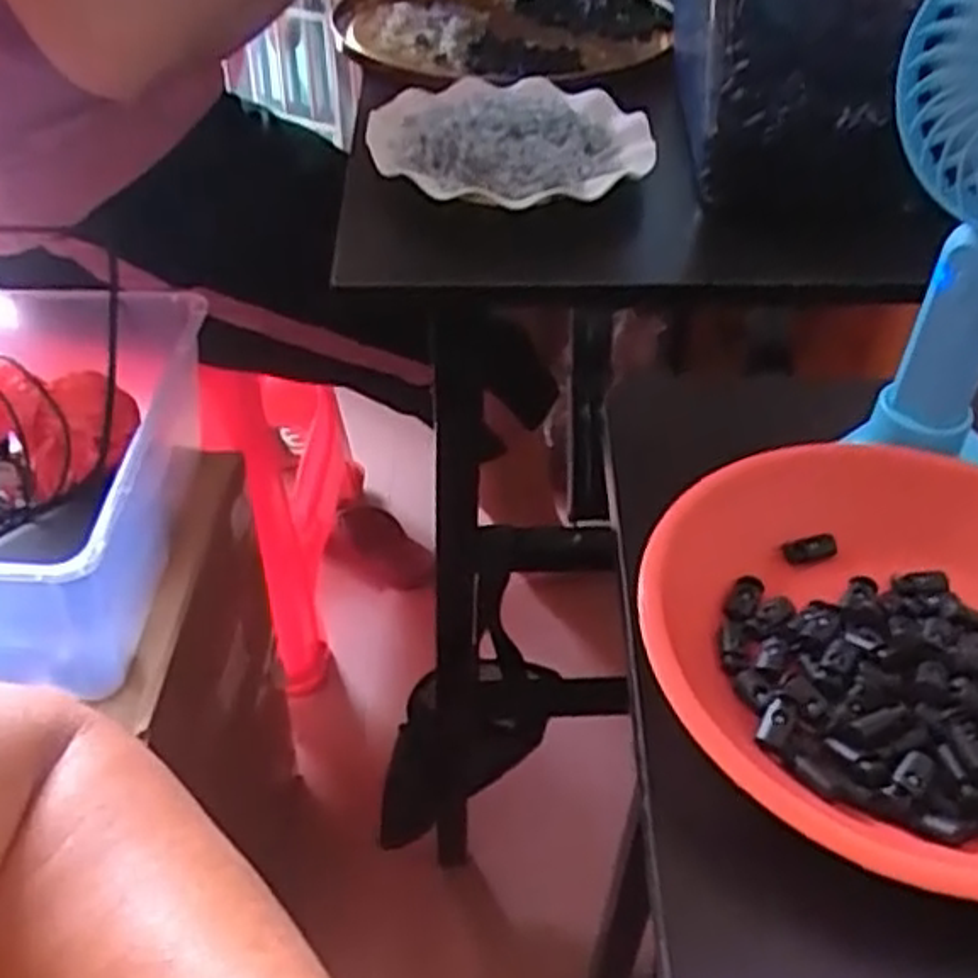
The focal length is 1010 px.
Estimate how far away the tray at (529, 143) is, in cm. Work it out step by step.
Edges: (366, 143), (656, 143)
Real span ≈ 19.5 cm
Span in the image = 656 - 366 = 290 px
Depth = focal length · real span / span in the image = 1010 · 19.5 / 290 = 67.9 cm
